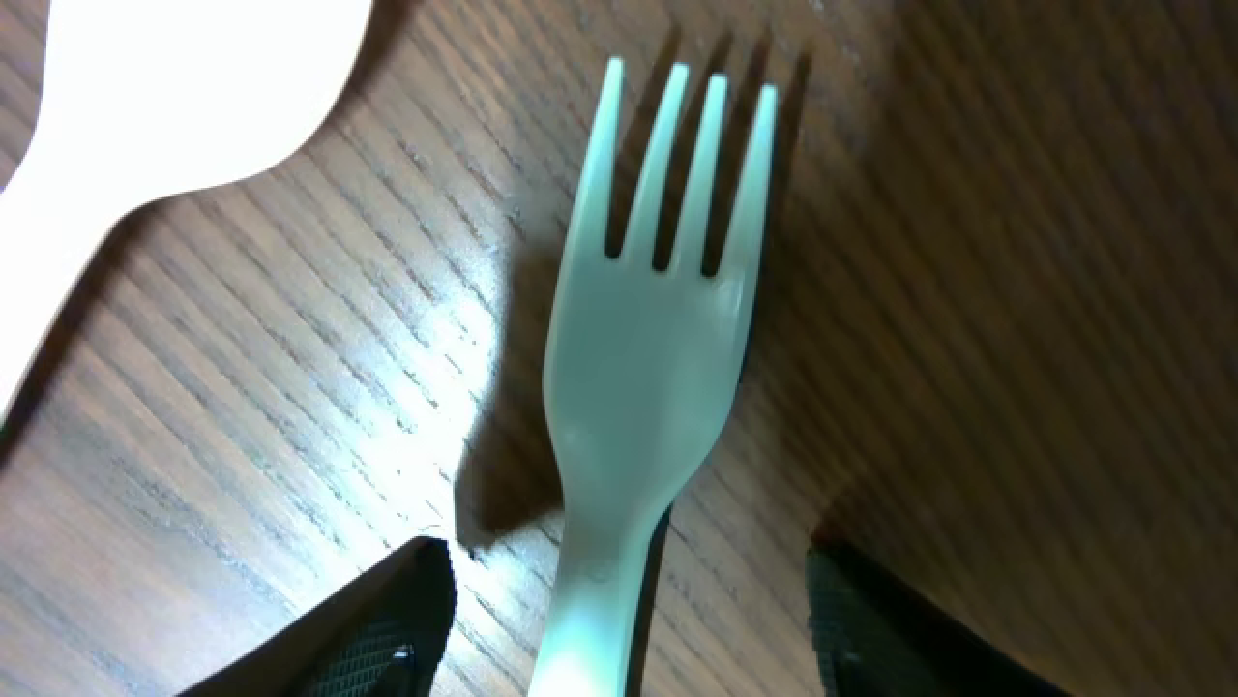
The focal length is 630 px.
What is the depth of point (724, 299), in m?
0.079
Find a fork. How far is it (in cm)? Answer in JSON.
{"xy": [647, 345], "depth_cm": 8.1}
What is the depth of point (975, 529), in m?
0.088
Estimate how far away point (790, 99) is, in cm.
7.3
